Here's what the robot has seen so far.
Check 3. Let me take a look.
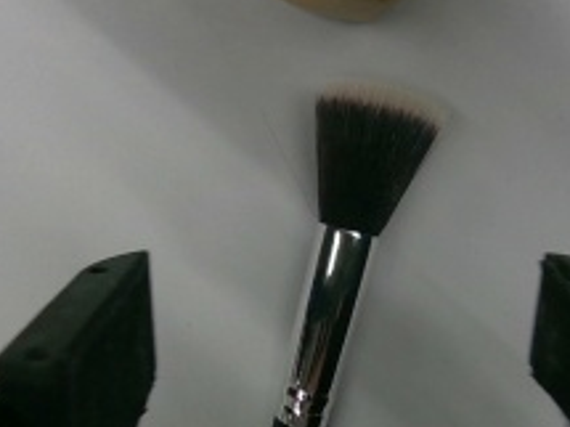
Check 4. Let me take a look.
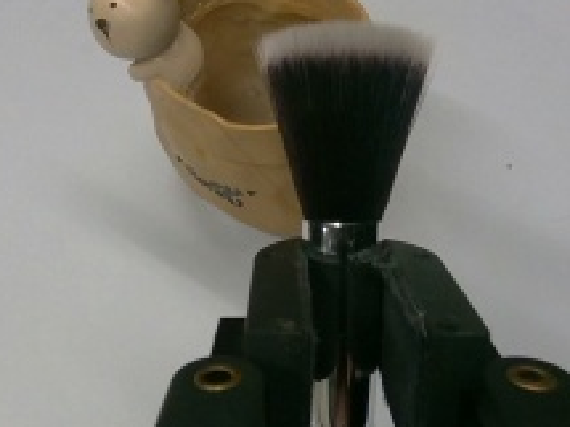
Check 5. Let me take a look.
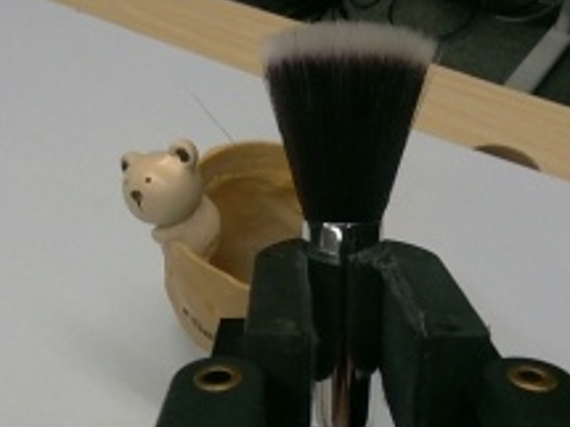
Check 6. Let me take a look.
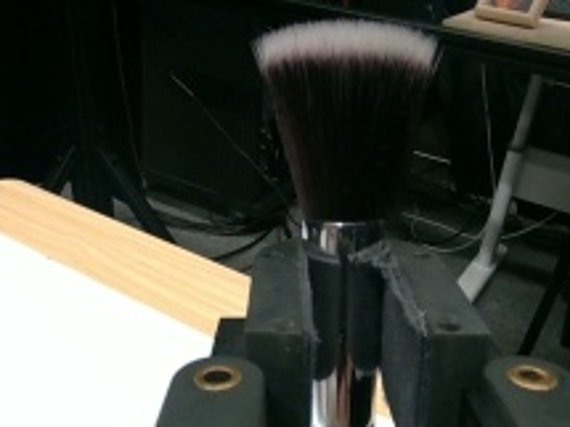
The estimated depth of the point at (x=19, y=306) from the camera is seventeen inches.
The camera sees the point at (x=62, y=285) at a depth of eighteen inches.
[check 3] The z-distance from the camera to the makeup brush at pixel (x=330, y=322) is five inches.
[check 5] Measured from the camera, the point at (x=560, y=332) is ten inches away.
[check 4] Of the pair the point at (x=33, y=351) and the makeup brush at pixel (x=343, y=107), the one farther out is the point at (x=33, y=351).
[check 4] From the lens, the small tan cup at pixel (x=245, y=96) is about nine inches away.
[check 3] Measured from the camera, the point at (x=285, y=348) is five inches away.
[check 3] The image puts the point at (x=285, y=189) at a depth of five inches.
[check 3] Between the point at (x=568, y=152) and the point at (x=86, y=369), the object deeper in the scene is the point at (x=568, y=152).
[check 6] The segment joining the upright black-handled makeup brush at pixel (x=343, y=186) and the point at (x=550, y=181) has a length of sixty-two inches.
